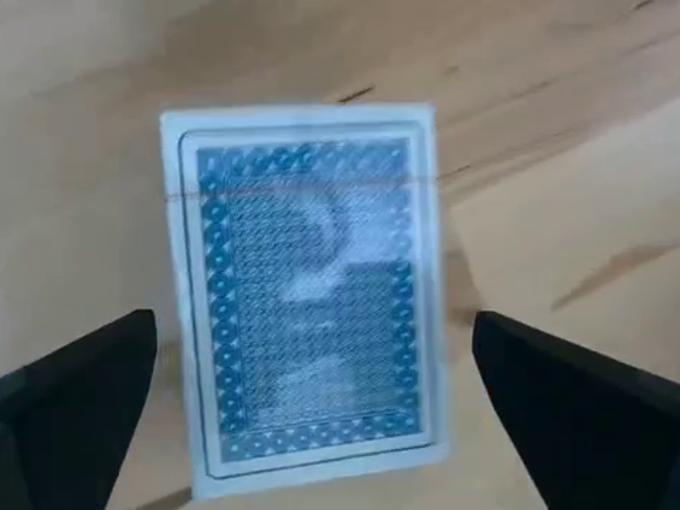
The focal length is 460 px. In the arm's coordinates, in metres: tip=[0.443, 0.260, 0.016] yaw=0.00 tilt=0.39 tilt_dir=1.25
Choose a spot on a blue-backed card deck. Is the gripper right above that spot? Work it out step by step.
Blue-backed card deck: at (301, 182)
Where the gripper would land: (322, 335)
Error right in the picture ~ -0.007 m
Error up in the picture ~ 0.035 m
Picture right, in the arm's axes = (cos(yaw), sin(yaw)) = (cos(0.00), sin(0.00)) = (1.000, 0.000)
Picture up, in the arm's axes = (-sin(yaw), cos(yaw)) = (0.000, 1.000)
Move = error right * picture right + error up * picture up = -0.007 * (1.000, 0.000) + 0.035 * (0.000, 1.000) = (-0.007, 0.035) m
New position = tip + move = (0.443, 0.260) + (-0.007, 0.035) = (0.436, 0.295) m
Distance to move = sqrt((-0.007)**2 + 0.035**2) = 0.036 m
Lined up (within 0.02 m)? 0.036 >= 0.02, so no
